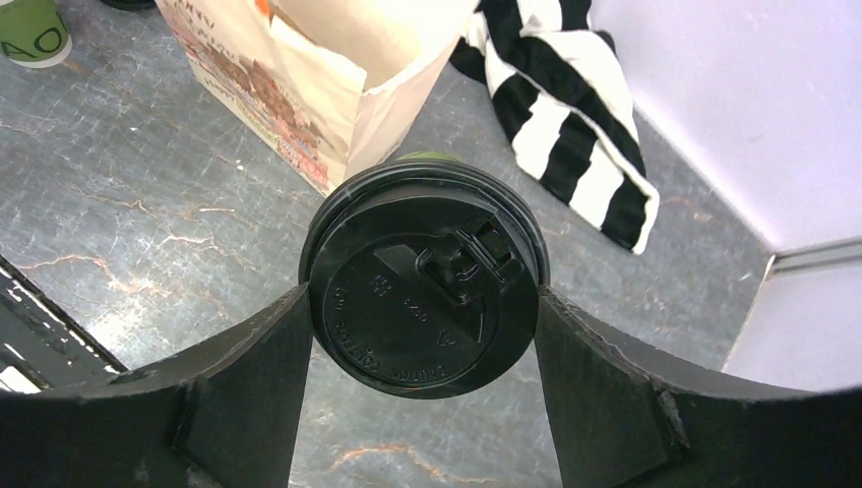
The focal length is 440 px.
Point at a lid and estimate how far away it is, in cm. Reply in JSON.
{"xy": [423, 264], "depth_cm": 13.8}
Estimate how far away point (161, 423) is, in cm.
6.1
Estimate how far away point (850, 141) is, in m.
0.550
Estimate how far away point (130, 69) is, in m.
0.465
